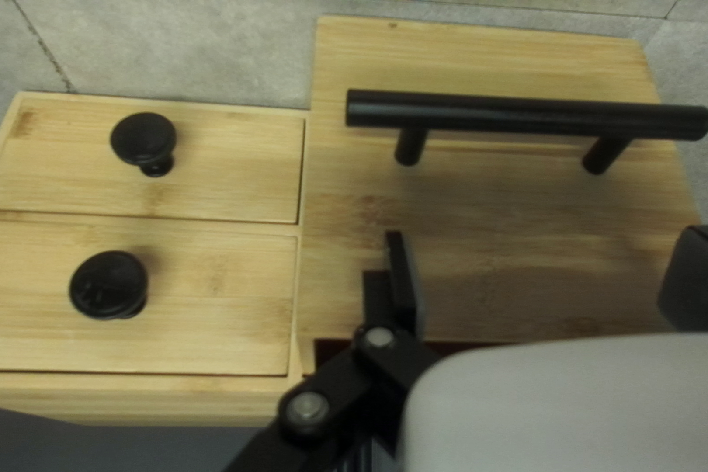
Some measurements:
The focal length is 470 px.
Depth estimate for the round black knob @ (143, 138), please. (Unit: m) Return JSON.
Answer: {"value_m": 0.228}
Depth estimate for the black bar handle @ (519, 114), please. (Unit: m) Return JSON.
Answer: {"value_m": 0.153}
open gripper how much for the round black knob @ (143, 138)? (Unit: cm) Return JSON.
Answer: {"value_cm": 3.0}
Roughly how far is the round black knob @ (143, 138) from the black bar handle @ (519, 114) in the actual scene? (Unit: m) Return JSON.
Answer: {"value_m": 0.175}
